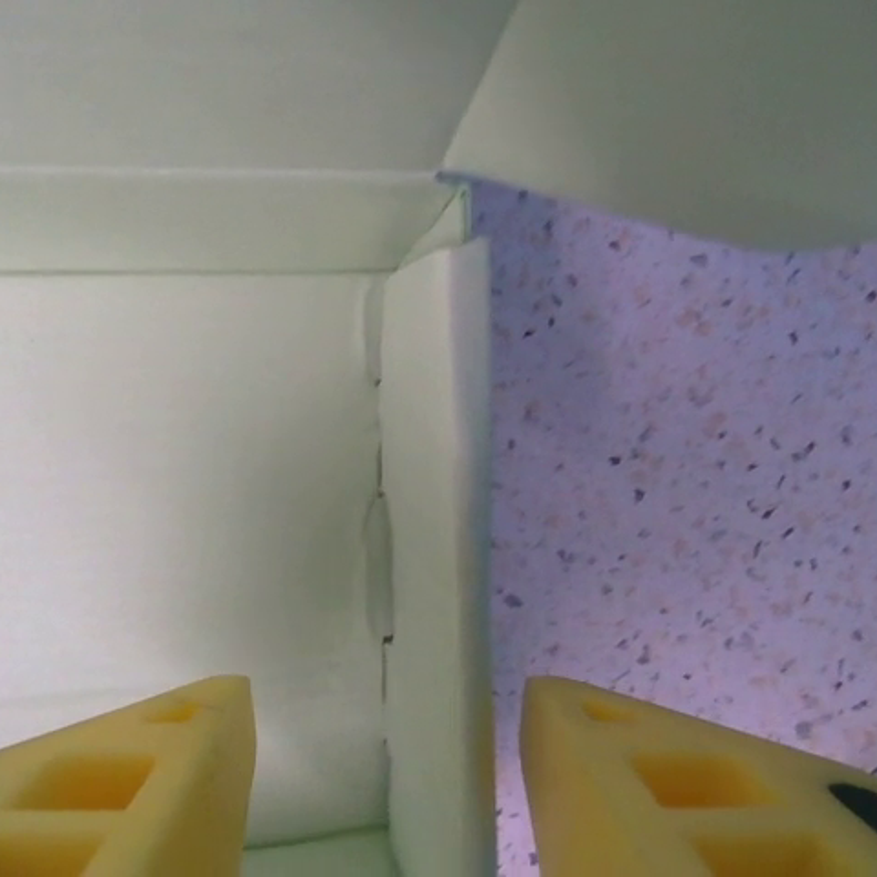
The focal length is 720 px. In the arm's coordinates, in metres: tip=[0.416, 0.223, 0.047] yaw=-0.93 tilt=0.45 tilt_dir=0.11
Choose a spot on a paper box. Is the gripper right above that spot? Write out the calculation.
Paper box: at (141, 282)
Where the gripper would land: (341, 630)
Offset right in the image ≈ -0.032 m
Offset up in the image ≈ 0.060 m
Image right, in the arm's axes = (cos(yaw), sin(yaw)) = (cos(-0.93), sin(-0.93)) = (0.598, -0.802)
Image up, in the arm's axes = (-sin(yaw), cos(yaw)) = (0.802, 0.598)
Move = offset right · image right + offset up · image up = -0.032 · (0.598, -0.802) + 0.060 · (0.802, 0.598) = (0.029, 0.062) m
Goal = tip + move = (0.416, 0.223) + (0.029, 0.062) = (0.445, 0.285) m
Length of the move = √(0.029² + 0.062²) = 0.068 m
Lined up (within 0.02 m)? 0.068 ≥ 0.02, so no
